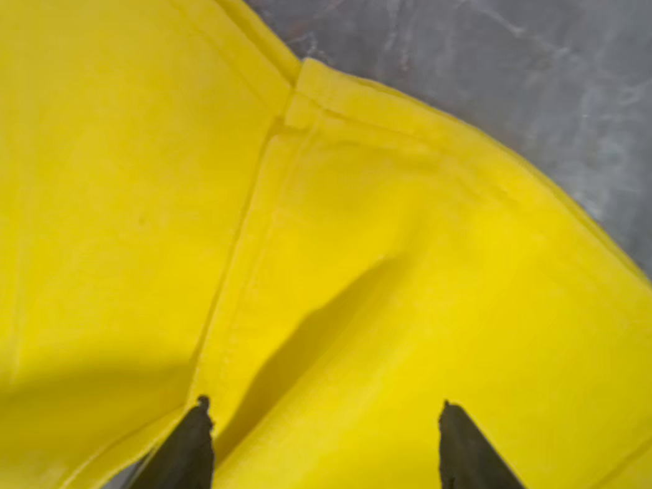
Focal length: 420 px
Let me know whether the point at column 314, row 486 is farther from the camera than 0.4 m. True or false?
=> false
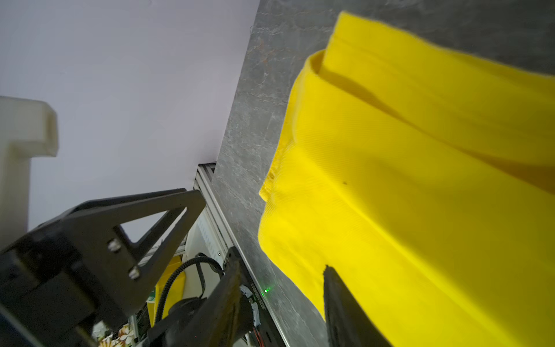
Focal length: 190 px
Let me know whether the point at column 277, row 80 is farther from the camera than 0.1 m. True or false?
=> true
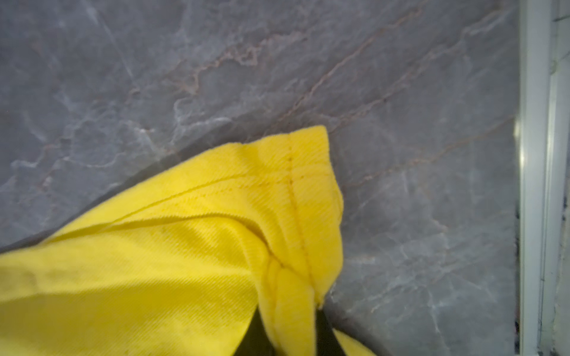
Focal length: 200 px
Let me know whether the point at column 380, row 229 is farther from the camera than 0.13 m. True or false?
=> false
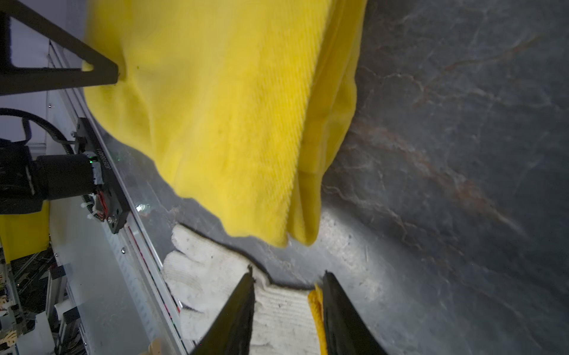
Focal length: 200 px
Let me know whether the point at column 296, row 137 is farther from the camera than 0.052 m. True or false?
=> true
